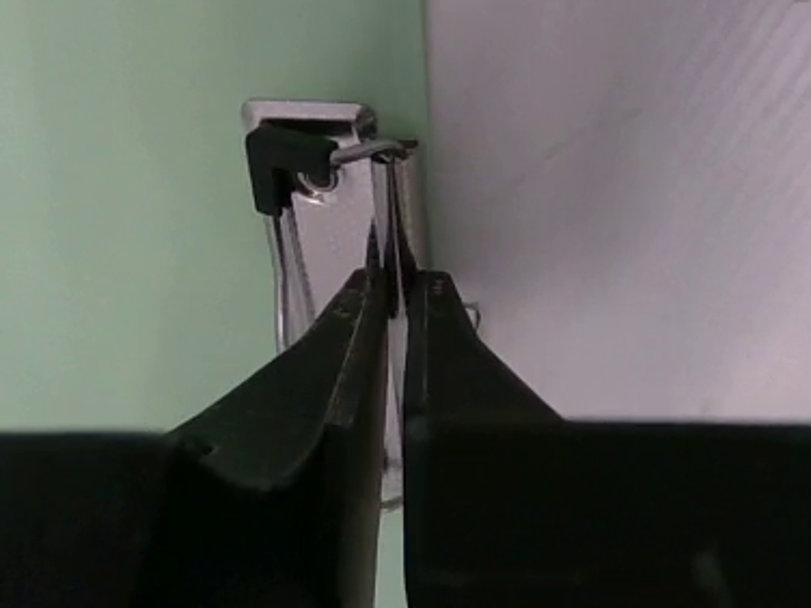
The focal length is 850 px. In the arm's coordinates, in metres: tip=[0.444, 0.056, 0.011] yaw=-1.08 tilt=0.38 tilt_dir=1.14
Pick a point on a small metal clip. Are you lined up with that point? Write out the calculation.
Small metal clip: at (352, 195)
Going straight down, the gripper lands at: (413, 261)
Error right in the image ≈ -0.008 m
Error up in the image ≈ 0.018 m
Image right, in the arm's axes = (cos(yaw), sin(yaw)) = (cos(-1.08), sin(-1.08)) = (0.471, -0.882)
Image up, in the arm's axes = (-sin(yaw), cos(yaw)) = (0.882, 0.471)
Move = error right × image right + error up × image up = -0.008 × (0.471, -0.882) + 0.018 × (0.882, 0.471) = (0.012, 0.016) m
Target = tip + move = (0.444, 0.056) + (0.012, 0.016) = (0.456, 0.072) m
Distance to move = √(0.012² + 0.016²) = 0.02000 m
Lined up (within 0.02 m)? 0.02000 ≥ 0.02, so no
